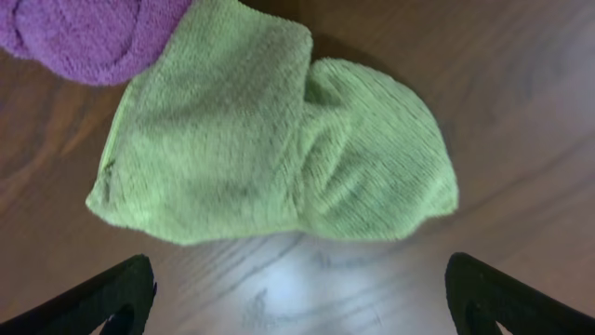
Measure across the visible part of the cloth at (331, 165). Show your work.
True size ≈ 24.3 cm
Endpoints: (123, 95), (456, 208)
Size in the image = sqrt((456 - 123)^2 + (208 - 95)^2) = 352 px
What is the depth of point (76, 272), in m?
0.245
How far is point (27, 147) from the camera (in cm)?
22.1
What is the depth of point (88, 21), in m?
0.157
